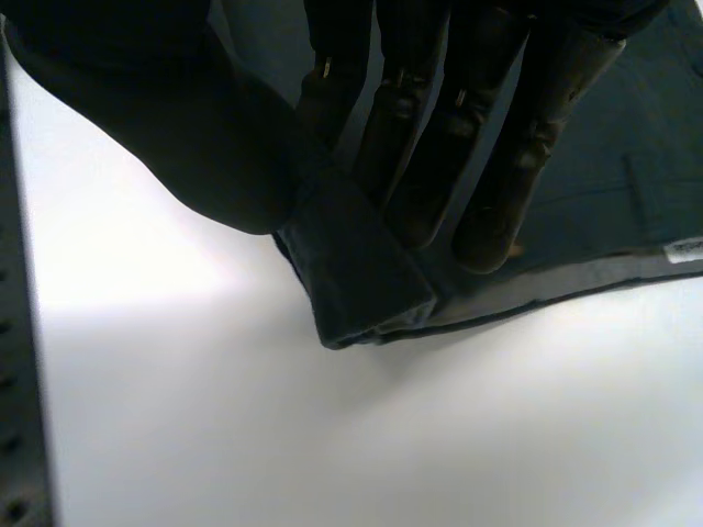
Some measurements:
distance from the surface at <510, 327> to the surface at <428, 349> is roughly 6 cm
The surface at <510, 327> appears at a camera distance of 31 cm.
The estimated depth of the surface at <145, 180> from the camera is 30 cm.
The surface at <428, 349> appears at a camera distance of 30 cm.
